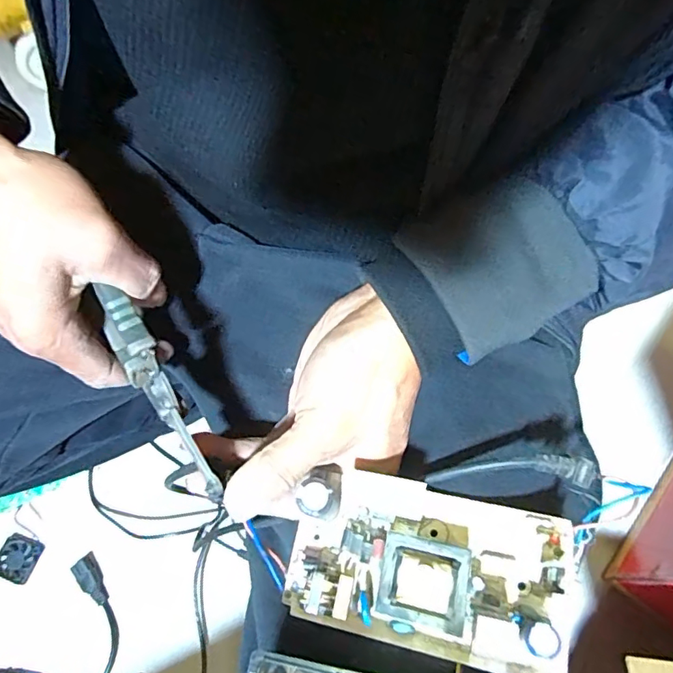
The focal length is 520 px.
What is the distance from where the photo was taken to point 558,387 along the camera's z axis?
329 mm

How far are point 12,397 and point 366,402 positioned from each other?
280mm

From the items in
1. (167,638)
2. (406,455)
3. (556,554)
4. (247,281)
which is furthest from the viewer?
(167,638)

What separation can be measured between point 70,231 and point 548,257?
0.224 metres

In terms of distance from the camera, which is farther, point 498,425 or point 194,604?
point 194,604

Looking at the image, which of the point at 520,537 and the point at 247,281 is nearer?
the point at 520,537

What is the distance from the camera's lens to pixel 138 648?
615mm

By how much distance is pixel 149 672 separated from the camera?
60.4 cm

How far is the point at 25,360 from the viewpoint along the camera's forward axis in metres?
0.370

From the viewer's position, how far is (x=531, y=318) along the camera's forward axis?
0.871ft

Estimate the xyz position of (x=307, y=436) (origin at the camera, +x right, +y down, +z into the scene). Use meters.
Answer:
(-0.014, 0.048, 0.247)

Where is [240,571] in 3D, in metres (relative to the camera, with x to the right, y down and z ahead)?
(-0.128, 0.310, 0.670)

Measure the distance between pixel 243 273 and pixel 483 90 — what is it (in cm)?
17.3

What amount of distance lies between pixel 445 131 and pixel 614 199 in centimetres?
8.1

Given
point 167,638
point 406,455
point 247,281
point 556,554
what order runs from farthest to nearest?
point 167,638
point 247,281
point 406,455
point 556,554

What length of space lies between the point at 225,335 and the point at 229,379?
2.9 cm

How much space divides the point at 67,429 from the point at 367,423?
0.281m

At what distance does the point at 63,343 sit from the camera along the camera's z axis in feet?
0.829

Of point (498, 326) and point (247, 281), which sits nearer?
point (498, 326)

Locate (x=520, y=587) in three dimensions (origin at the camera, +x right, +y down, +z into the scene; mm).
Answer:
(83, 114, 238)

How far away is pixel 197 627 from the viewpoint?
0.629m

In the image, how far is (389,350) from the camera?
9.83 inches

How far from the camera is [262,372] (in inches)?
13.40
